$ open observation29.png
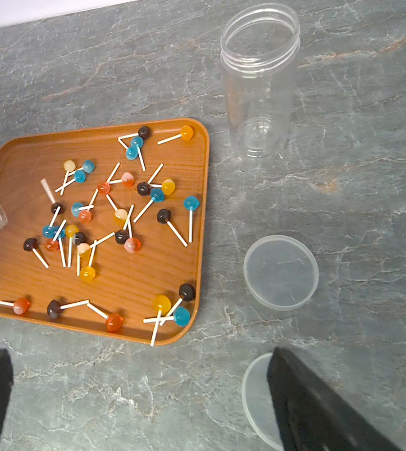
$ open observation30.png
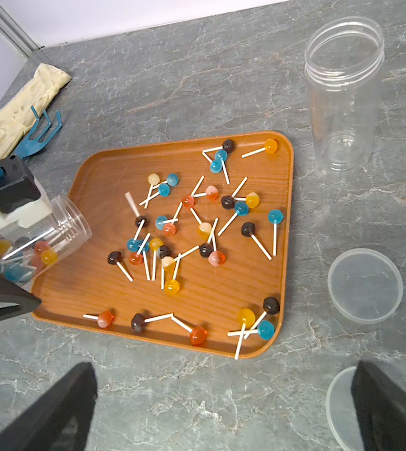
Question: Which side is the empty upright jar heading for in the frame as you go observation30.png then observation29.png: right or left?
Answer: left

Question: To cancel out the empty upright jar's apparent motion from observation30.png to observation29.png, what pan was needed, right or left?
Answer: left

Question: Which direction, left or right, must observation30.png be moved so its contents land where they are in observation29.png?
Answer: left

